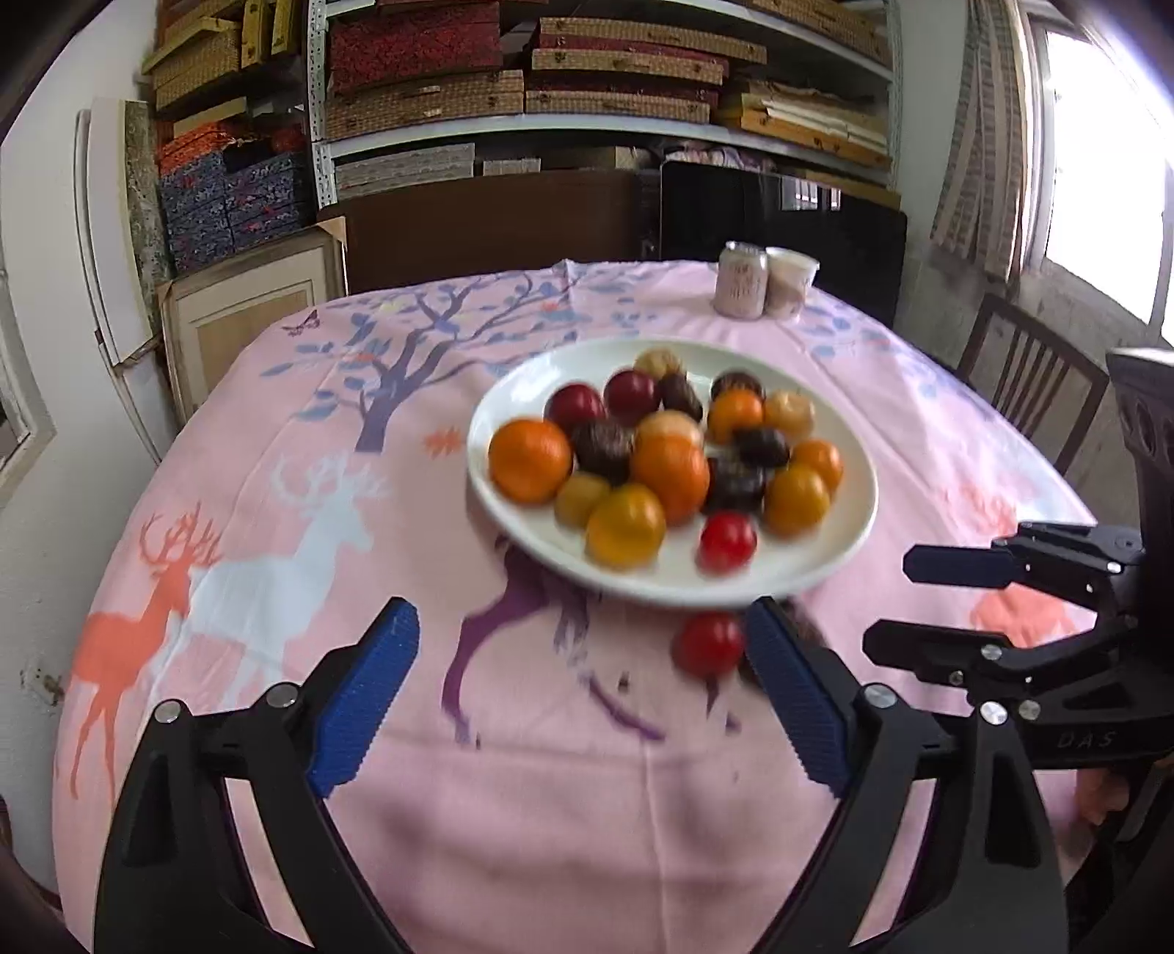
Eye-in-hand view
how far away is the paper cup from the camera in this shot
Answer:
about 472 mm
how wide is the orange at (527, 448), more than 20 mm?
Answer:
yep
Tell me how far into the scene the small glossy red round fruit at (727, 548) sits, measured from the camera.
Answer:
about 209 mm
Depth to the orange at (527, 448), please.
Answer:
about 233 mm
